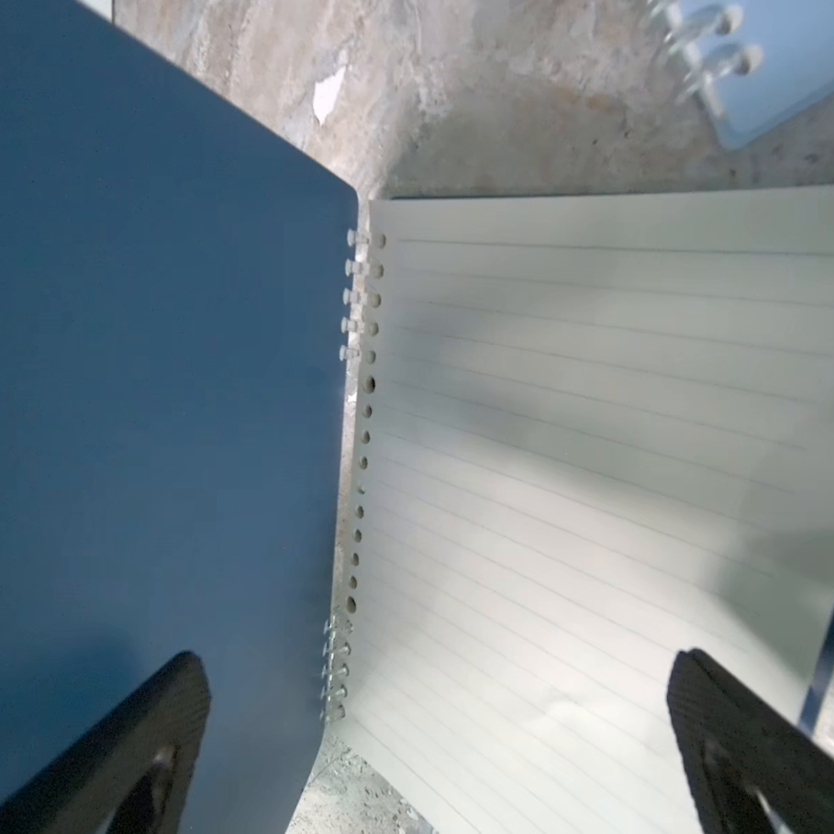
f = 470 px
approach-axis distance from fingertips to the light blue notebook @ (766,56) = 6.1 cm
pre-approach TCP alignment for the light blue notebook @ (766,56) = right by 7.3 cm; up by 10.7 cm
the cream notebook @ (636,369) offset from the gripper tips along pointing direction = 5.2 cm
the cream notebook @ (636,369) lateral side relative to the gripper = right
Vertical direction from the gripper axis to the cream notebook @ (636,369) in wrist view = up
